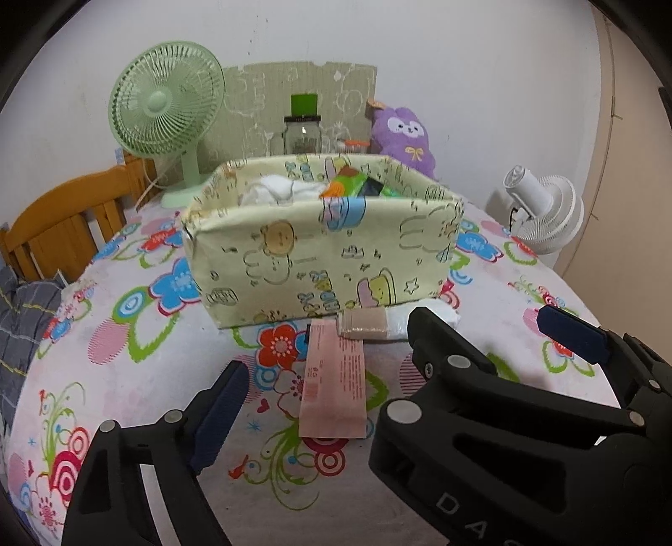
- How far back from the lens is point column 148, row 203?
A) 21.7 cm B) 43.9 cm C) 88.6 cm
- B
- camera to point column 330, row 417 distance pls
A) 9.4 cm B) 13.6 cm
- B
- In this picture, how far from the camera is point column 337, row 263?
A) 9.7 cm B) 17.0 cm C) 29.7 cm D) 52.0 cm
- B
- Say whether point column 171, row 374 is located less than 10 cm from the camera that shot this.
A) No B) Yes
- A
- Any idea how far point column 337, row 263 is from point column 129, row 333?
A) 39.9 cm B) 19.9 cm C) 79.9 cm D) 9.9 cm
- B
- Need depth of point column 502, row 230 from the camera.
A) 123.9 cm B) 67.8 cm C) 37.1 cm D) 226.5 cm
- C
